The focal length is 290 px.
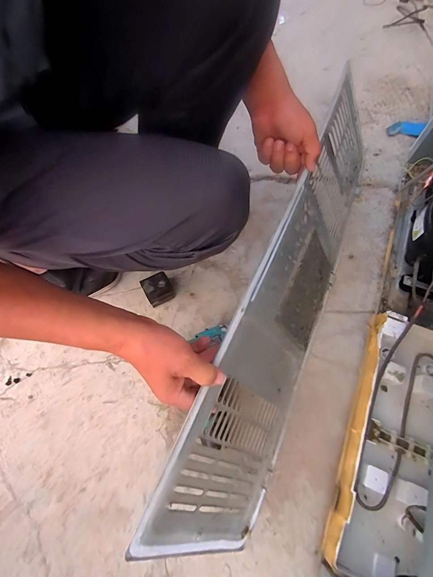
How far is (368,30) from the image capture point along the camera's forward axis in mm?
1016

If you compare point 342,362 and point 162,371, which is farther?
point 342,362

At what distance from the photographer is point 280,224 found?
1.460 ft

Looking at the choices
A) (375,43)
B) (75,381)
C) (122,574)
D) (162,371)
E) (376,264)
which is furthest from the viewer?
(375,43)

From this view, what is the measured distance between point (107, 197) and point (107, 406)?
38.9 centimetres

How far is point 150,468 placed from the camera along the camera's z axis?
499 millimetres

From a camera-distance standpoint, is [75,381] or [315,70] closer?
[75,381]

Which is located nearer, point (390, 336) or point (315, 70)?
point (390, 336)

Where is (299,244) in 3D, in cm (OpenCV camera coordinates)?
(13.8, -7.3, 48.6)

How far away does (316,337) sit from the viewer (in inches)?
22.68

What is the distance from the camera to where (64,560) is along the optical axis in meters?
0.45

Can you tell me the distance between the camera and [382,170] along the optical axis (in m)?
0.74

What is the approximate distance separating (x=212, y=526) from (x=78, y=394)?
32.2 centimetres

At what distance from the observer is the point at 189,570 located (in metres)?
0.45

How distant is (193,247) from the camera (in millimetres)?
359

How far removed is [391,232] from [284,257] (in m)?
0.34

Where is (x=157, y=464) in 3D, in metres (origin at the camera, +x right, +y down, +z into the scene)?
(-0.101, 0.303, 0.501)

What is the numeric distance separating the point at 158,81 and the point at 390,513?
669mm

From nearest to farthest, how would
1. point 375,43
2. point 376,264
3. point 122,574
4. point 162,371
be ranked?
point 162,371 → point 122,574 → point 376,264 → point 375,43

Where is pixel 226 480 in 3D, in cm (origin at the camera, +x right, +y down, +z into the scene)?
(1.4, 26.9, 40.7)

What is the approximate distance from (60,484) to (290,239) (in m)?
0.56

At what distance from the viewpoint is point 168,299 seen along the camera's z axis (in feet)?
2.02

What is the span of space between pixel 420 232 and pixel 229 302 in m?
0.38
